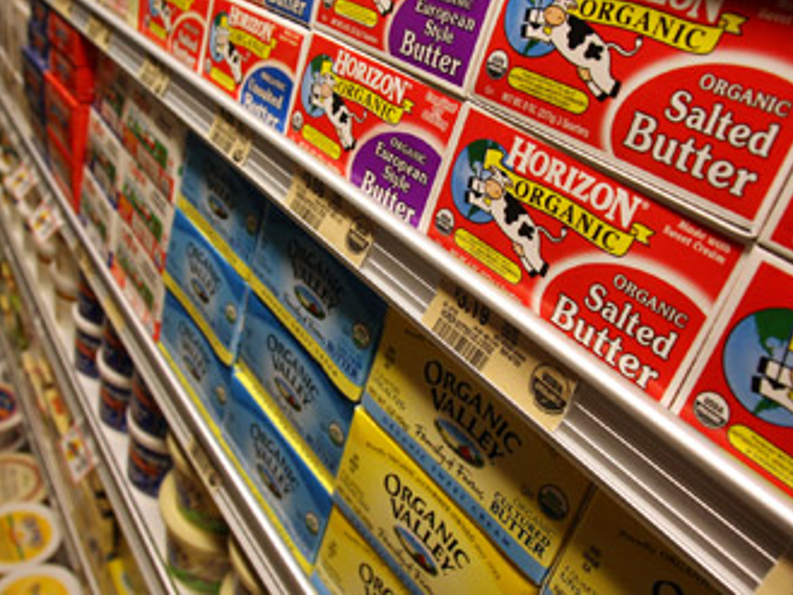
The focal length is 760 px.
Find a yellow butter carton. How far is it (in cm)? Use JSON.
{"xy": [476, 446], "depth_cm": 29.8}
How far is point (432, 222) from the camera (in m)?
0.300
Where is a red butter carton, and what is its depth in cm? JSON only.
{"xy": [668, 68], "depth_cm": 22.5}
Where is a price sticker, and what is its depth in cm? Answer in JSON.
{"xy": [500, 355], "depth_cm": 26.1}
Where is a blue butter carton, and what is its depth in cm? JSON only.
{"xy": [278, 473], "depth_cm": 42.0}
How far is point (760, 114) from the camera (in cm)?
20.8
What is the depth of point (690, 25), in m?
0.220
